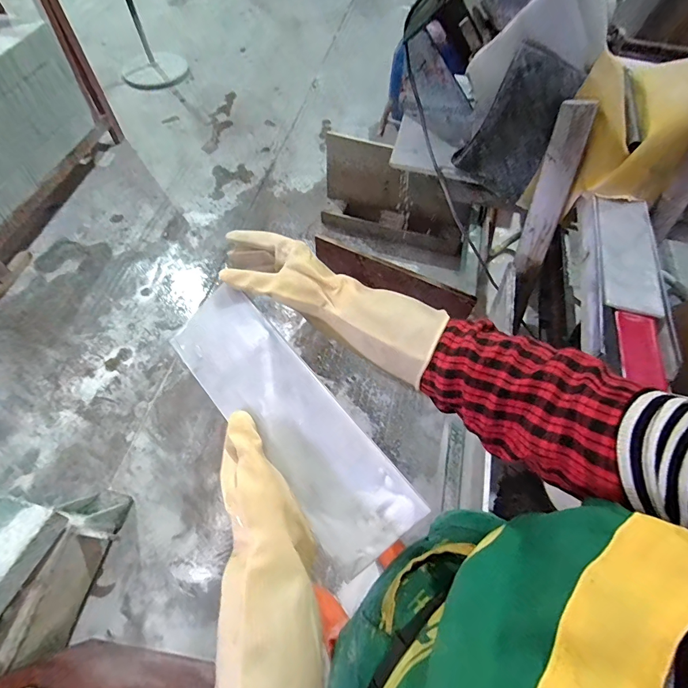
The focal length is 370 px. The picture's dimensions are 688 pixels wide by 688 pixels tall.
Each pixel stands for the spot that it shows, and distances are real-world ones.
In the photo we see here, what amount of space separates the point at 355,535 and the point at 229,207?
1712mm

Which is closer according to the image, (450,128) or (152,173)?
(450,128)

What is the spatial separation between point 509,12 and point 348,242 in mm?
1079

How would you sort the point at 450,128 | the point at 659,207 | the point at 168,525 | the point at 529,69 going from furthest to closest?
the point at 168,525
the point at 450,128
the point at 659,207
the point at 529,69

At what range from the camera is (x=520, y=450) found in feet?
0.935

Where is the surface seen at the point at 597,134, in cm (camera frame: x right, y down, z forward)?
(51.0, -42.1, 74.5)

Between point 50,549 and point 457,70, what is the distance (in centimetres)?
145.8

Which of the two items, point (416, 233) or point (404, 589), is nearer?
point (404, 589)

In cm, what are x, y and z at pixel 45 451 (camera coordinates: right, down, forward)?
(-96.7, 34.8, 120.0)

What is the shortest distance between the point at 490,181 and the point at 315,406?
0.740 meters

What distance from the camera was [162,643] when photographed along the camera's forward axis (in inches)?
38.39

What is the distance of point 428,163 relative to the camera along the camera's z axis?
34.80 inches

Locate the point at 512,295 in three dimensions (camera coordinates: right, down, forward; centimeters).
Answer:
(37.9, -10.9, 83.3)

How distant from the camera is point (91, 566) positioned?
39.10 inches

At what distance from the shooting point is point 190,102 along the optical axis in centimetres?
199.4

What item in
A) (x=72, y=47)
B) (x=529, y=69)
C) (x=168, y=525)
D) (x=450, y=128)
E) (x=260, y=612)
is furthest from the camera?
(x=72, y=47)

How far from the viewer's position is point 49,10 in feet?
4.502

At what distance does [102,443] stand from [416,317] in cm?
128.9

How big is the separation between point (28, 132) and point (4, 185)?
223mm

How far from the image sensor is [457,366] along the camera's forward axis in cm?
31.1

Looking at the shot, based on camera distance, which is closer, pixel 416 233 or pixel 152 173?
pixel 416 233

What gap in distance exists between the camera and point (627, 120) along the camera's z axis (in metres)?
0.740

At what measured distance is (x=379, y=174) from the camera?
1492 millimetres
